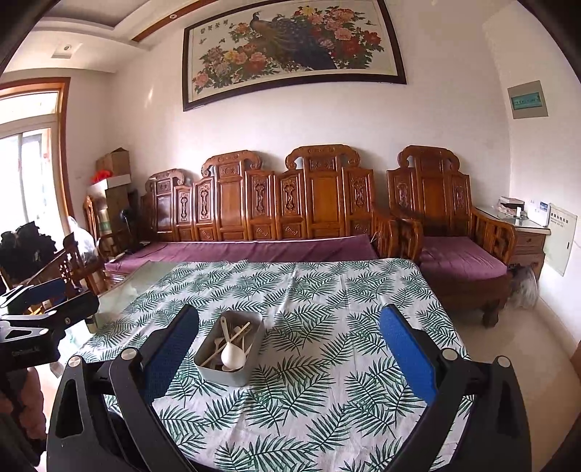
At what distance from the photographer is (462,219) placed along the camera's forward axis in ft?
4.24

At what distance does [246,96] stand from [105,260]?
179.0cm

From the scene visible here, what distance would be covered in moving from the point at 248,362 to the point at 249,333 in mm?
142

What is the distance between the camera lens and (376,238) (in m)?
1.32

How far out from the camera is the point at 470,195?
124.6cm

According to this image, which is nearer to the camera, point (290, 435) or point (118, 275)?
point (290, 435)

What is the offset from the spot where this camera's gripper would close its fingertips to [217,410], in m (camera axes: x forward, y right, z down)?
(0.210, -0.144, 0.292)

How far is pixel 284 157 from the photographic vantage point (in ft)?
5.13

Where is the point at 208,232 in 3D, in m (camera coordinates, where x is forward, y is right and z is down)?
(1.734, -0.650, -0.100)

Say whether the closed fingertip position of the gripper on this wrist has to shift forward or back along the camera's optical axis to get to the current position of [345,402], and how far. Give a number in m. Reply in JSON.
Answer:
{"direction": "forward", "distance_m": 0.216}

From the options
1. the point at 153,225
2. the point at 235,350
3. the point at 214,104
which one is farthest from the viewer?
the point at 153,225

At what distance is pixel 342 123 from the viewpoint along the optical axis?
54.98 inches

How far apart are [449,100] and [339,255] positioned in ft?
5.04

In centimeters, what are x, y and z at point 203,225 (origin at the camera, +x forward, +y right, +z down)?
(173.6, -69.8, -16.0)

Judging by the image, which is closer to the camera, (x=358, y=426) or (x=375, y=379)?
(x=358, y=426)

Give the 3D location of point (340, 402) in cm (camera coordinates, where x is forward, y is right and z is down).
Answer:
(34.7, 9.9, 30.5)

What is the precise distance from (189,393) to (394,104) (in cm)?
188.7

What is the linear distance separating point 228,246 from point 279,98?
116.4 cm

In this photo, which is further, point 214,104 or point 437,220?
point 214,104

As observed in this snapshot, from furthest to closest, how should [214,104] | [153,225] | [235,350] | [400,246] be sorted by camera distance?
[153,225] → [214,104] → [400,246] → [235,350]

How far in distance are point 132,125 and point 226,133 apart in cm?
121.3

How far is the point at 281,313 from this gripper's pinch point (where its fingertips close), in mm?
542

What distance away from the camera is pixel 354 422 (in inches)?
11.80

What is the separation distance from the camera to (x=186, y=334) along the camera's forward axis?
9.6cm

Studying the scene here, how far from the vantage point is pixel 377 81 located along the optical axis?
3.956 ft

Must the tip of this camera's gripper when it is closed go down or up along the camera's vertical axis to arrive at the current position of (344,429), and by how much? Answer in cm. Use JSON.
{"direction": "down", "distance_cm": 29.0}

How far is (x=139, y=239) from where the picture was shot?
1843 mm
